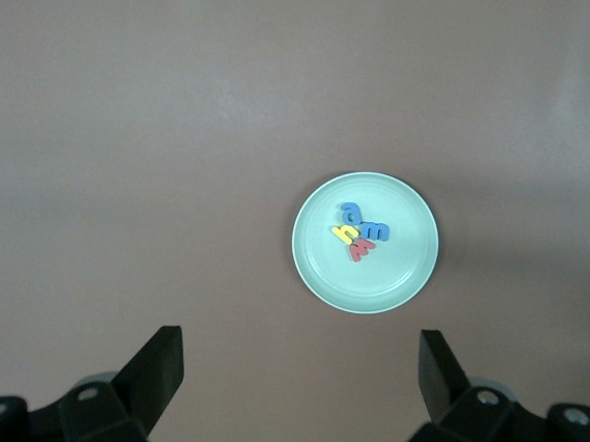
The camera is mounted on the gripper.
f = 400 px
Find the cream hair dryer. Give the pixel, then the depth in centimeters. This image doesn't seem to have a cream hair dryer in it.
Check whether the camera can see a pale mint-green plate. yes
